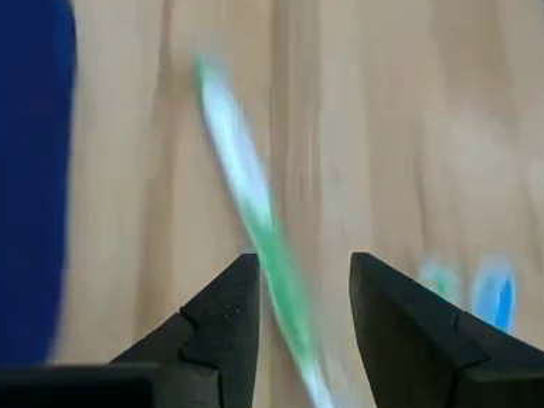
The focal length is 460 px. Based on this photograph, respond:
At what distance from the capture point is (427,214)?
0.21 metres

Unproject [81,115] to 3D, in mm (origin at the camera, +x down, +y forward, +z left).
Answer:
(-32, 163, 69)

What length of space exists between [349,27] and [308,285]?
12.7 centimetres

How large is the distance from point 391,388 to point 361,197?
120 millimetres

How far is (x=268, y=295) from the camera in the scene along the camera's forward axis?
0.17 m

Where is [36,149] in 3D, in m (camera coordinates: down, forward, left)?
(-0.019, 0.153, 0.080)

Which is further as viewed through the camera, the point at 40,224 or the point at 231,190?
the point at 231,190

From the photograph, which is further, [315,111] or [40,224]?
[315,111]

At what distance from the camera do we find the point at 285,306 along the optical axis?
0.17 meters

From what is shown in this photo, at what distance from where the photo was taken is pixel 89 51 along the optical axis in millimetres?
170

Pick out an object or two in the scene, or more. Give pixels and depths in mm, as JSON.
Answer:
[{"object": "green toothbrush", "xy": [255, 206], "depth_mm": 172}]

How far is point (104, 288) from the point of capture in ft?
0.49

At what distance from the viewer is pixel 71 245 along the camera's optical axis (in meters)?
0.15

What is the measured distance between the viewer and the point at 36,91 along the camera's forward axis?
0.16m

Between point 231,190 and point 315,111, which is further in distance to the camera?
point 315,111

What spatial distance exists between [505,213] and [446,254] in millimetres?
44

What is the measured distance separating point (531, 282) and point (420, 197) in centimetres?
6.8

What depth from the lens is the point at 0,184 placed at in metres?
0.15
